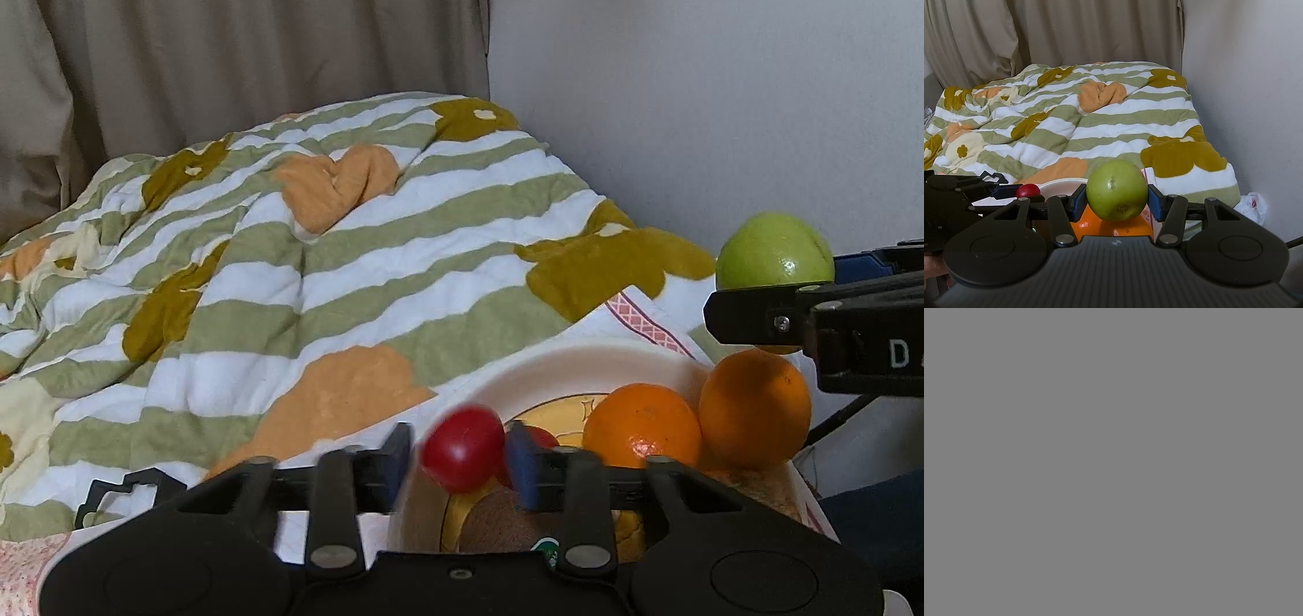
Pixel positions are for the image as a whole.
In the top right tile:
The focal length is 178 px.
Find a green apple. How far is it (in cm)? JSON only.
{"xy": [1116, 190], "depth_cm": 11.4}
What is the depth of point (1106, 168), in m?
0.125
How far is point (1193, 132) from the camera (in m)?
0.530
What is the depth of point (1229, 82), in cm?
59.9
